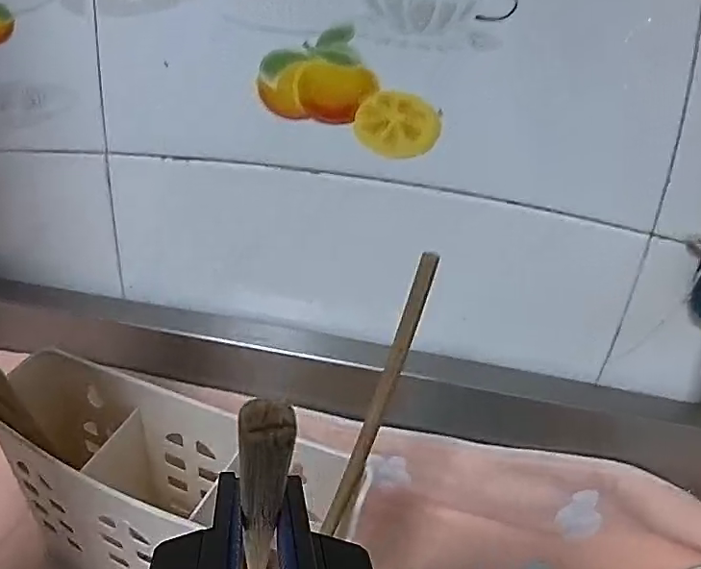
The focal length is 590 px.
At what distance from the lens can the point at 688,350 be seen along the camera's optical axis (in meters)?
0.343

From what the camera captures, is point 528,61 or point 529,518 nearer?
point 528,61

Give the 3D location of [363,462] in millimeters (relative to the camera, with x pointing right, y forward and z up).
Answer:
(6, 244, -75)

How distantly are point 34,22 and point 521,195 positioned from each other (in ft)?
1.002

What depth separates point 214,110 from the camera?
32.1 cm

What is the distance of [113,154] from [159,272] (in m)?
0.087

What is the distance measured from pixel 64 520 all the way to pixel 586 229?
1.091 ft

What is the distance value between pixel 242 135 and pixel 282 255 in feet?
0.259

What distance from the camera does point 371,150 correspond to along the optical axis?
32.0cm

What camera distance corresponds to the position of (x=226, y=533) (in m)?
0.095

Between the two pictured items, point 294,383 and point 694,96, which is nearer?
point 694,96

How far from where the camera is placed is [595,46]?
269 mm

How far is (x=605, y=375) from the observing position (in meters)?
0.365

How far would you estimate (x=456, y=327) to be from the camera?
0.367 meters

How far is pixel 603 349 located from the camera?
356mm

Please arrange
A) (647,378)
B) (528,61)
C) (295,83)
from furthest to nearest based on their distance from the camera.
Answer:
(647,378) → (295,83) → (528,61)

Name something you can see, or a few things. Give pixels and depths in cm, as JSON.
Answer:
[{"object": "cream slotted caddy", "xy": [100, 460], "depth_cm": 27.9}, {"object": "brown-handled utensil", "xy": [265, 460], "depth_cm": 12.6}]

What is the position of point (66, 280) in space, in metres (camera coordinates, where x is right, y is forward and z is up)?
(-0.207, 0.401, 0.006)
